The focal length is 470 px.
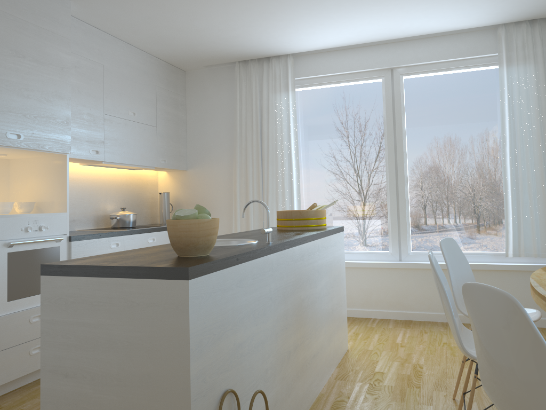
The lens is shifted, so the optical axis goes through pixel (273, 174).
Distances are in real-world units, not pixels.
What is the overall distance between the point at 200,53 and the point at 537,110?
3222mm

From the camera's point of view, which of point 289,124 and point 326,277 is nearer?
point 326,277

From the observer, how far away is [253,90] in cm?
509

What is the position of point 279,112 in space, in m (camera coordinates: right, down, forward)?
(0.06, -0.66, 4.97)

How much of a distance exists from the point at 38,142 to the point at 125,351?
2.14 meters

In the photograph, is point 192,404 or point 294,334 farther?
point 294,334

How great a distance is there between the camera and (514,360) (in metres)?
1.25

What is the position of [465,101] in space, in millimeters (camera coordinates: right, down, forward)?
(1837, -707, 4511)

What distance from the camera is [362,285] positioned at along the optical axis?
15.3 ft

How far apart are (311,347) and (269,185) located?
239 cm

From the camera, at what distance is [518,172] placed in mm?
4196

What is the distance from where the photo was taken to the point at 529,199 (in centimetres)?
411

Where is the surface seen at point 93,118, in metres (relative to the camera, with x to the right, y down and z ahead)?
(-1.52, -0.48, 4.00)

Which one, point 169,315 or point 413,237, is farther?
point 413,237

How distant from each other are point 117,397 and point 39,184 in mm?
2428

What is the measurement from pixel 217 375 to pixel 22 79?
244 cm

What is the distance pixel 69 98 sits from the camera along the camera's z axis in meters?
3.48

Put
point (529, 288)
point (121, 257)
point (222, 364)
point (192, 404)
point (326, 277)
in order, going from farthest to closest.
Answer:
point (529, 288) → point (326, 277) → point (121, 257) → point (222, 364) → point (192, 404)

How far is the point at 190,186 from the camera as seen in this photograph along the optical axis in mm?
5389

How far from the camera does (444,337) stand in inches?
154

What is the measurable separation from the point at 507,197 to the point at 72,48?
12.9ft

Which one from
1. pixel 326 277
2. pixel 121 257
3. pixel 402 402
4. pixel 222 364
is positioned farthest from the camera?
pixel 326 277

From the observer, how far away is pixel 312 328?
108 inches
